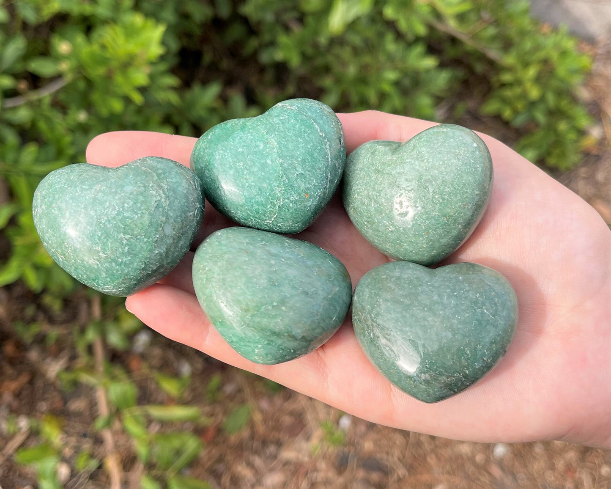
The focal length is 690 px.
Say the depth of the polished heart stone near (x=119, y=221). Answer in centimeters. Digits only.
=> 19.0
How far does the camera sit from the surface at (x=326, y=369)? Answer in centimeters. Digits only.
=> 21.3
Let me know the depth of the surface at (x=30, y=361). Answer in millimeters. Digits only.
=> 265
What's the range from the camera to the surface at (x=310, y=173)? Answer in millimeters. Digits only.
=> 201
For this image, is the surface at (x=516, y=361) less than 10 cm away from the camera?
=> No.
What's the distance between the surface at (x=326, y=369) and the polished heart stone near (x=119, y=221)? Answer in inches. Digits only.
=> 3.0
